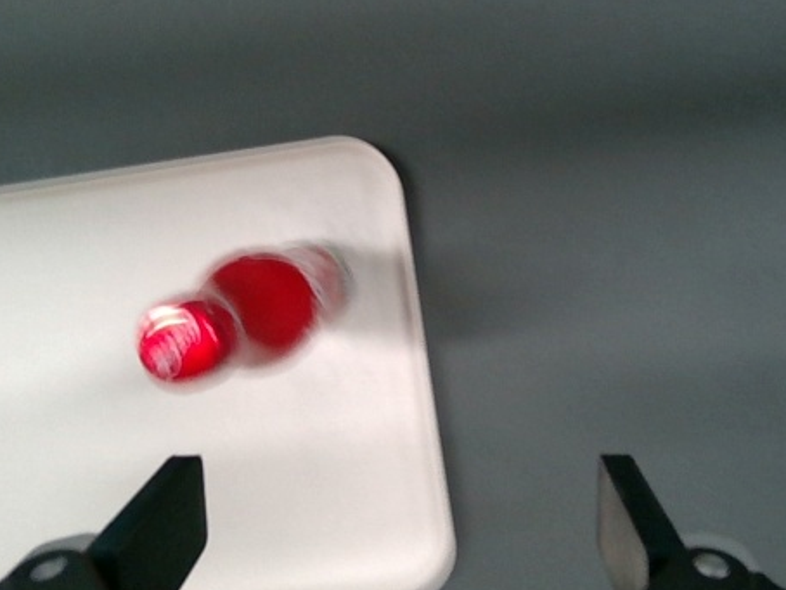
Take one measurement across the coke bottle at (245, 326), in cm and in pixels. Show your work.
Physical size ≈ 4.4 cm
Endpoints: (226, 262), (256, 361)
Size in pixels = √((256 − 226)² + (361 − 262)²) = 103 px
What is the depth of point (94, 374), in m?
0.388
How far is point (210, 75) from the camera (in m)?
0.387
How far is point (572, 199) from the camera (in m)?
0.386
